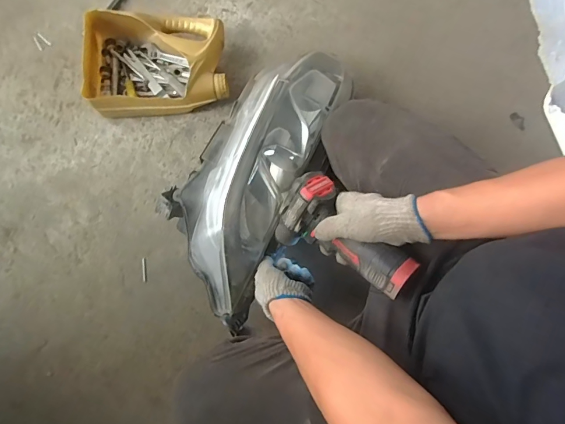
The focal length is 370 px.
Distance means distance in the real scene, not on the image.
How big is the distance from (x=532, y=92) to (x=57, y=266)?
3.600ft

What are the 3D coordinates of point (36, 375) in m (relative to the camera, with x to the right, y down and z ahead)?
(-0.467, 0.311, 0.707)

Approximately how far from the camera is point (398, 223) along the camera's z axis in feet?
1.442

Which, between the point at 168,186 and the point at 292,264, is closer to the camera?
the point at 292,264

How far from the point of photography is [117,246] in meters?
0.764

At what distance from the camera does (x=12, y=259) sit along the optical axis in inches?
29.54

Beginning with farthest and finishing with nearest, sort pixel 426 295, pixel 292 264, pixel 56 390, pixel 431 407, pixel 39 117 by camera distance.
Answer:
pixel 39 117
pixel 56 390
pixel 292 264
pixel 426 295
pixel 431 407

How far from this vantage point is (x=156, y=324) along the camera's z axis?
74.0 centimetres

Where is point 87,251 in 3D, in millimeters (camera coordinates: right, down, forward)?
(-397, 80, 757)

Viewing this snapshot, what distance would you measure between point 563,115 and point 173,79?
86.8cm

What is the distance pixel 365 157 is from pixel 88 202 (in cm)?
58.1

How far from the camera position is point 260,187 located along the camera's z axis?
676mm

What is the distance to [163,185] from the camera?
794 mm

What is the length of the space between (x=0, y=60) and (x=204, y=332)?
0.776m

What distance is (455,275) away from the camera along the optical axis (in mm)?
386

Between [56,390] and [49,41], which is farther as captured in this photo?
[49,41]

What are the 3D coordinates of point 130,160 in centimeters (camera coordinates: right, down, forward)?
(-32.7, -11.1, 80.0)

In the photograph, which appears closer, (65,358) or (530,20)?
(65,358)

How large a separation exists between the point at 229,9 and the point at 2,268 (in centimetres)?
76.0

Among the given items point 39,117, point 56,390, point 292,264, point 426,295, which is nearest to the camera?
point 426,295

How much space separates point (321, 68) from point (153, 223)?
1.550ft

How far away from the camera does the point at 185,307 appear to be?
0.746 m

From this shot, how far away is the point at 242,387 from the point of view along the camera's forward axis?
430 millimetres
